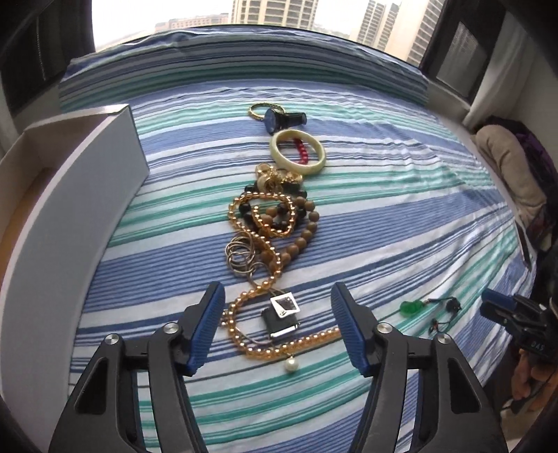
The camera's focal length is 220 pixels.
### Judging by depth only, is the point at (347, 238) nearer to the viewer than the point at (183, 82)? True or false?
True.

### How far is the point at (288, 153) from me, looking through this camera? (in centimeters) No need to be exact. Tell me briefly.
Roughly 28 centimetres.

### Give me the range from the camera to the point at (184, 353). (in centimeters) No need to be exact. Tell me briefly.
Maybe 7 centimetres.

### What distance separates the point at (146, 335) from the point at (347, 238)? (in centimeters) No need to be exact. Tell me briefly.
Straight line: 22 centimetres.

### Tell me the distance from the viewpoint to the point at (360, 131). (in centimeters) No need to be exact. Tell me briefly.
It's about 36 centimetres away.

### Relative to the camera, is the point at (146, 335) farther off than the point at (412, 71)? True or false?
False.

